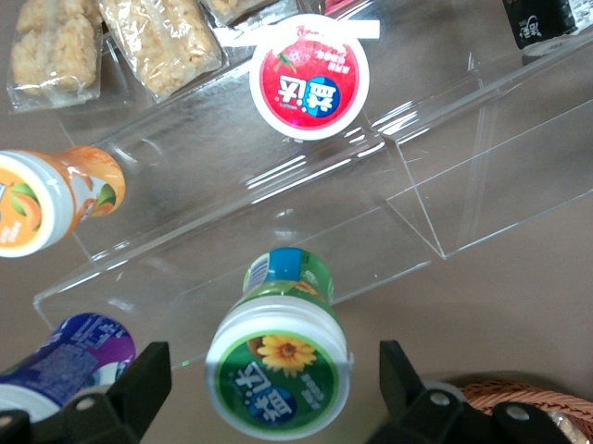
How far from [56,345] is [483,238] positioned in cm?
35.6

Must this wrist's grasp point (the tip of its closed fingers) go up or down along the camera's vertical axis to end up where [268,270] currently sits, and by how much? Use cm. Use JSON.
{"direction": "up", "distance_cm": 3.0}

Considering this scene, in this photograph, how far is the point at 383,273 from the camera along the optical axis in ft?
1.185

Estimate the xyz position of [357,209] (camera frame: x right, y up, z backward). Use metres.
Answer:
(0.055, 0.013, -0.345)

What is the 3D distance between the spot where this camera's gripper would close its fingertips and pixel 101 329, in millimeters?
117

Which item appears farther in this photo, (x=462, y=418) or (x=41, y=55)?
(x=41, y=55)

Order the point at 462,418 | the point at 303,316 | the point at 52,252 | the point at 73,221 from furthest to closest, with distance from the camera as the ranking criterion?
the point at 52,252 > the point at 73,221 > the point at 303,316 > the point at 462,418

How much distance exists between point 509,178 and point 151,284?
32.7 cm

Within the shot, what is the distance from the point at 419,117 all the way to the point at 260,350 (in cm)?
27.2

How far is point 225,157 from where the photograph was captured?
1.100 feet

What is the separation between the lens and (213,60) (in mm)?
269

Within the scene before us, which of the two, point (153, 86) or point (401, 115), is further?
point (401, 115)

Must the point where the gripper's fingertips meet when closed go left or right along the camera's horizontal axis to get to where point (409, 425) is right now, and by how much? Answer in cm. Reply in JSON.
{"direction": "right", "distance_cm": 3.5}

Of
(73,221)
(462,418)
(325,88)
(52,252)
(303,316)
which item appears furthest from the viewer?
(52,252)

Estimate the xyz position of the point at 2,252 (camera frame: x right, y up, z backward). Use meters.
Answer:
(-0.155, -0.016, -0.183)

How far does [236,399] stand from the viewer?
13.2cm

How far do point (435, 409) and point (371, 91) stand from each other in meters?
0.285

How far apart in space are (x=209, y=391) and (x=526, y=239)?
34.3 cm

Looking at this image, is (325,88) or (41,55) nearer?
(325,88)

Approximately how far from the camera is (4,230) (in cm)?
18.0

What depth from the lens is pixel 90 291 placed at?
226mm

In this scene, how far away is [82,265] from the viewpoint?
1.207ft

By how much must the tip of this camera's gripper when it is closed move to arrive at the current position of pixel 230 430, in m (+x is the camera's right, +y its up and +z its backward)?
(-0.073, -0.193, -0.264)

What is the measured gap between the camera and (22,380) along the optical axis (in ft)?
0.517

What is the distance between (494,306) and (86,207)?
0.381m

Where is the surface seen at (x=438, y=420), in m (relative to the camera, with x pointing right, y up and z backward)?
(0.034, -0.049, -0.087)

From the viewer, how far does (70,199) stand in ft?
0.635
